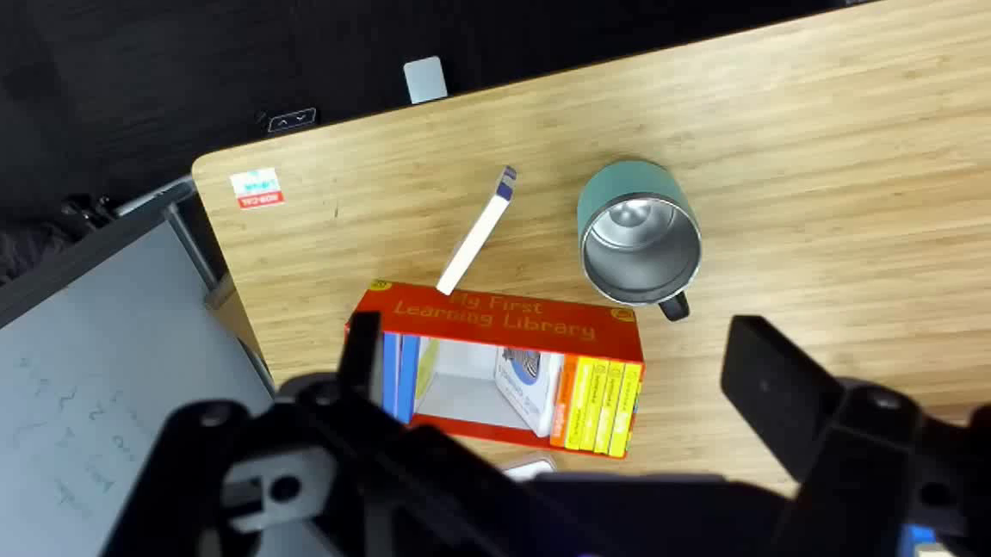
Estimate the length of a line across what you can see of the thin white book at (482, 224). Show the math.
Real span ~ 12.5 cm
Edges: (441, 292), (515, 172)
Span in pixels = sqrt((515 - 441)**2 + (292 - 172)**2) = 141 px
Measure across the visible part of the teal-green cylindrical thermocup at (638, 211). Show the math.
Real span ~ 12.2 cm
Edges: (638, 161), (638, 305)
Span in pixels = 305 - 161 = 144 px
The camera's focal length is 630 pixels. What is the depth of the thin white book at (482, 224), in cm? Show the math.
Distance from the camera = focal length * real span / span in pixels = 630 * 12.5 / 141 = 55.9 cm
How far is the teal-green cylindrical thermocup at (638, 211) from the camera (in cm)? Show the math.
Distance from the camera = focal length * real span / span in pixels = 630 * 12.2 / 144 = 53.4 cm
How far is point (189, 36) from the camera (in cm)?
142.5
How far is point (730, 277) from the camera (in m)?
0.591
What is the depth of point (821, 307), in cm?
58.6
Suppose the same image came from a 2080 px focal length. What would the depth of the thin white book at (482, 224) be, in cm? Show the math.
Distance from the camera = focal length * real span / span in pixels = 2080 * 12.5 / 141 = 184.4 cm
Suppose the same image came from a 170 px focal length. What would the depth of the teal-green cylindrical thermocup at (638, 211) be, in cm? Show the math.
Distance from the camera = focal length * real span / span in pixels = 170 * 12.2 / 144 = 14.4 cm
